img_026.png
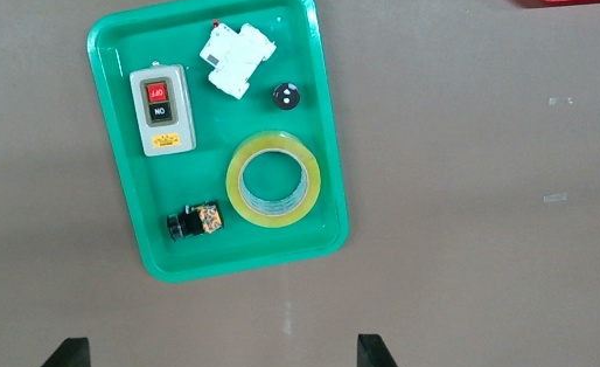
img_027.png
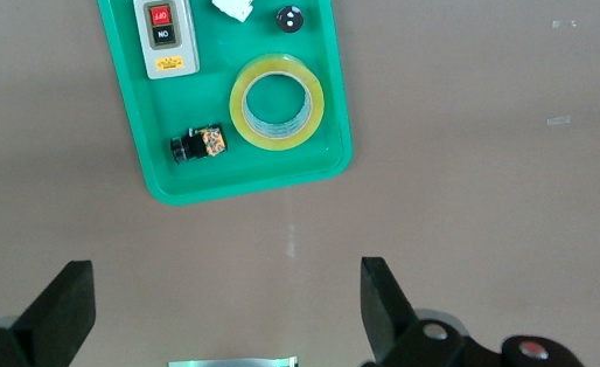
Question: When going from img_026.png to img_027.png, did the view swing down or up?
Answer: down

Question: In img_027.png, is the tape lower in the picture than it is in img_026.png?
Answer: no

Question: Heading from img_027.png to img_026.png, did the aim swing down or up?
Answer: up

